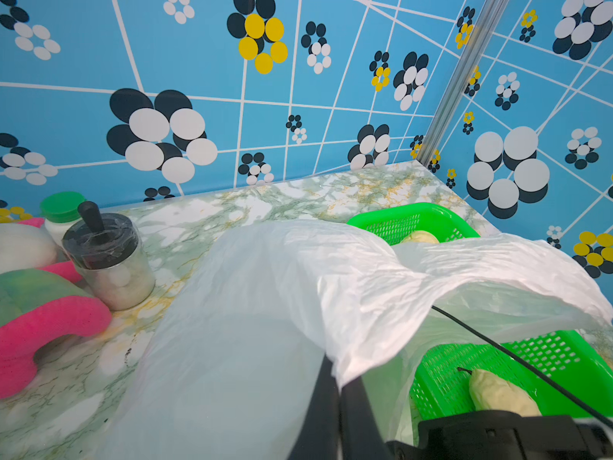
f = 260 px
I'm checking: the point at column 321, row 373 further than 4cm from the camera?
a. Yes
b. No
a
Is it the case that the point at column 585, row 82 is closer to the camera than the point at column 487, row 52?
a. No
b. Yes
b
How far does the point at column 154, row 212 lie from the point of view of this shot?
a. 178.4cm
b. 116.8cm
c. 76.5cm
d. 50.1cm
d
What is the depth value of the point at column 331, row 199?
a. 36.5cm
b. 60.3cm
b
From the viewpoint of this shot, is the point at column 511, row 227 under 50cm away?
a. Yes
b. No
b
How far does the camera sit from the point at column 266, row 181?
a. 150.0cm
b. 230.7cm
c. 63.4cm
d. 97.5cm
c
